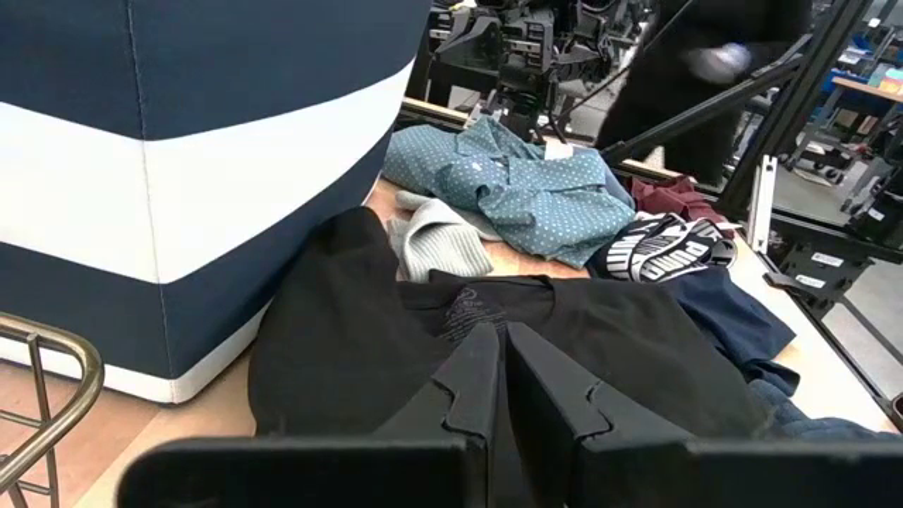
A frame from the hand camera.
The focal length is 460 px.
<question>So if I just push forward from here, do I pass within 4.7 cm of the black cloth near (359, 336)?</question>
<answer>No</answer>
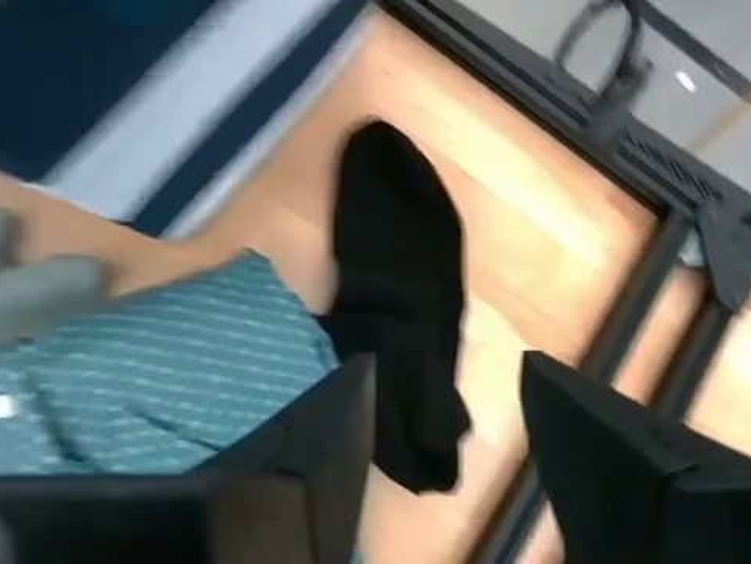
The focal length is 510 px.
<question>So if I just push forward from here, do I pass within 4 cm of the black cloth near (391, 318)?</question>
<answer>No</answer>
